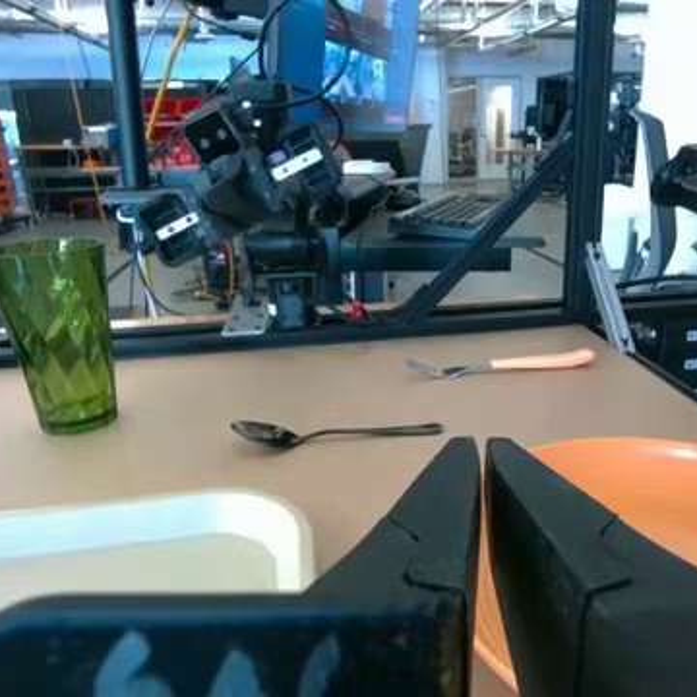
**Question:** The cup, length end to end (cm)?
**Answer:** approximately 16 centimetres

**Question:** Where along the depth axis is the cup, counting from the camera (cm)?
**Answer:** approximately 50 centimetres

